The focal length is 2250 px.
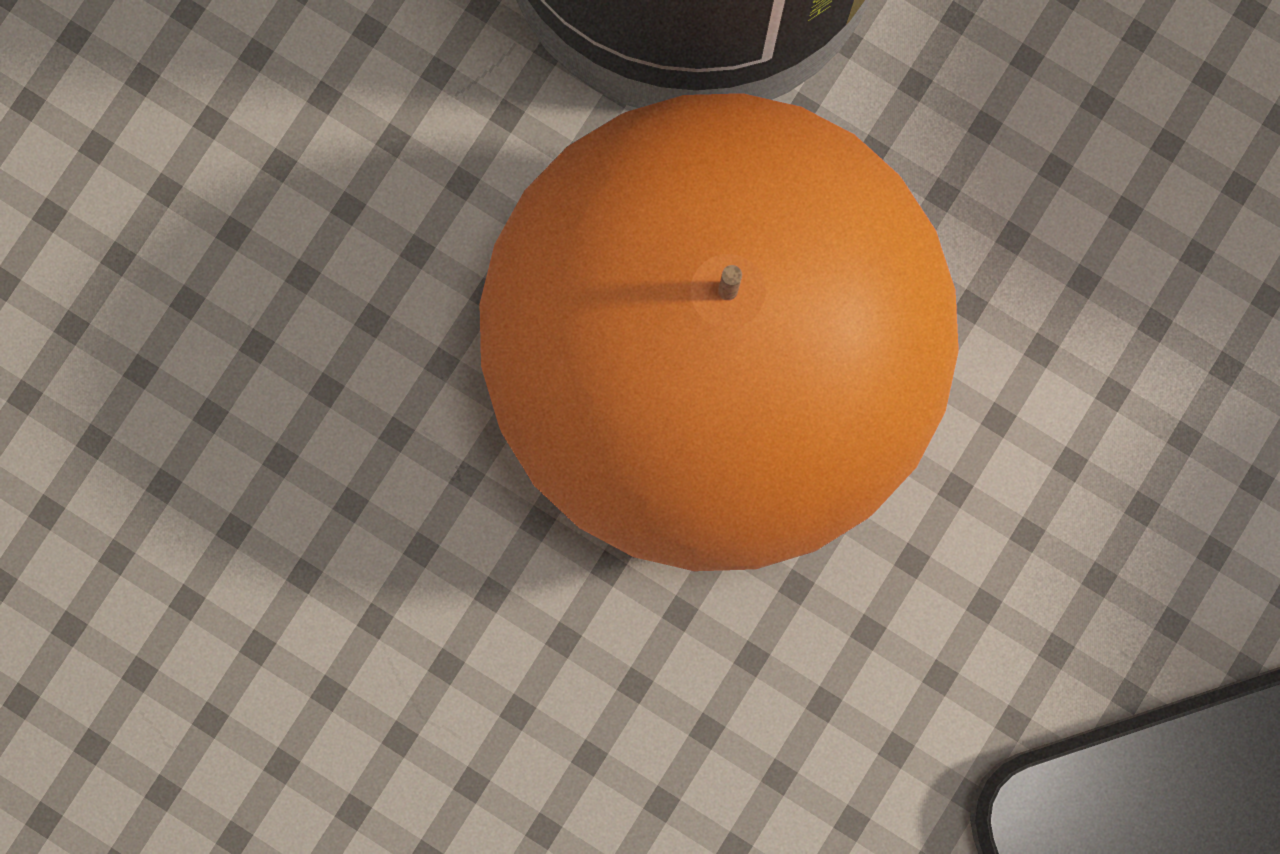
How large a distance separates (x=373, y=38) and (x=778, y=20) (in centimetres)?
7.5

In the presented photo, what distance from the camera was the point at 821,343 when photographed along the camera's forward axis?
0.937 feet

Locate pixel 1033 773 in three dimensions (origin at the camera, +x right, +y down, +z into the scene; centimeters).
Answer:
(5.8, 5.1, 33.0)

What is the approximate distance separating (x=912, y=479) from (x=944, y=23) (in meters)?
0.072

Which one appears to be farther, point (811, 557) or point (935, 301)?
point (811, 557)

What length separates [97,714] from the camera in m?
0.338

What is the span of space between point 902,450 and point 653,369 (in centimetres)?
3.7

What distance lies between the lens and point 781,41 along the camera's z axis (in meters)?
0.320

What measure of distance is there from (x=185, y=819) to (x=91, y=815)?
0.55 inches

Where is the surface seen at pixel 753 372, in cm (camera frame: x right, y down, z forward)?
(1.4, -0.7, 28.4)

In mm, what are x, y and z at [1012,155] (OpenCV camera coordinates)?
(58, -42, 350)

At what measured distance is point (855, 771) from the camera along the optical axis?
0.338 meters

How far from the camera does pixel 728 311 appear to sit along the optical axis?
0.284 m

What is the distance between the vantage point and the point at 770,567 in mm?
341

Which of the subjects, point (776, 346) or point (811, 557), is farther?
point (811, 557)

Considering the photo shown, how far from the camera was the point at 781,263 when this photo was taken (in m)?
0.286

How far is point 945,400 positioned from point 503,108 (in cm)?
8.9

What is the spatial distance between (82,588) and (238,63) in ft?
0.278

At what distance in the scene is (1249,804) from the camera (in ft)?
1.080

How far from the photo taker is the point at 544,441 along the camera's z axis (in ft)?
0.976

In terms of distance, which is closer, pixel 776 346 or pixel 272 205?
pixel 776 346
